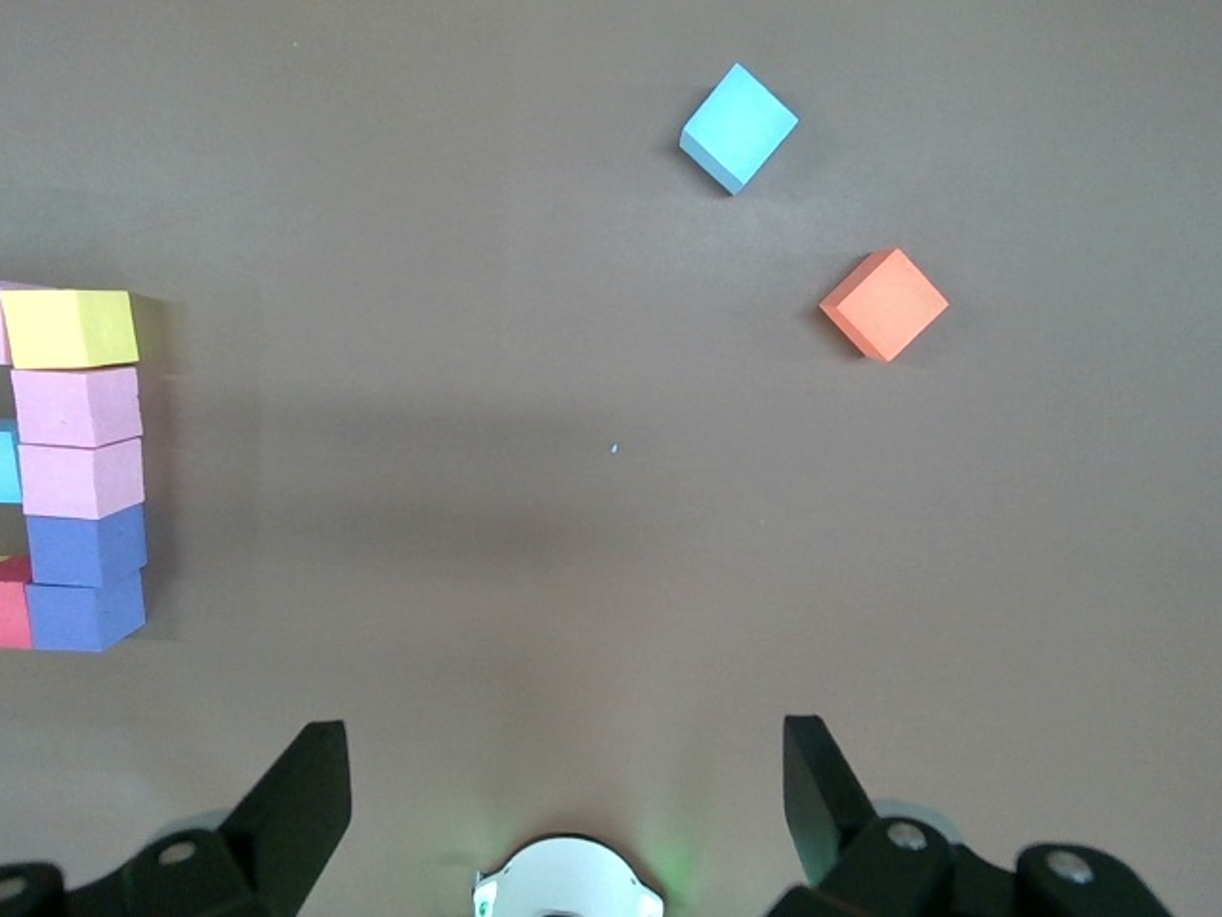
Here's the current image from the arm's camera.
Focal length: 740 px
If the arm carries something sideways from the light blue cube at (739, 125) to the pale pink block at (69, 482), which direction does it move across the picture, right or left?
Left
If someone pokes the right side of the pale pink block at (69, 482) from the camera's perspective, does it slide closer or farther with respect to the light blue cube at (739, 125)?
Farther
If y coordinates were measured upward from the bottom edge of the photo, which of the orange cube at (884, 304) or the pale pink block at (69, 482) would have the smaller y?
The pale pink block
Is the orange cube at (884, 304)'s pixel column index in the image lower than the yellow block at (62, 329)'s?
No
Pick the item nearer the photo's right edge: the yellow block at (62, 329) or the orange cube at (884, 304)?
The orange cube
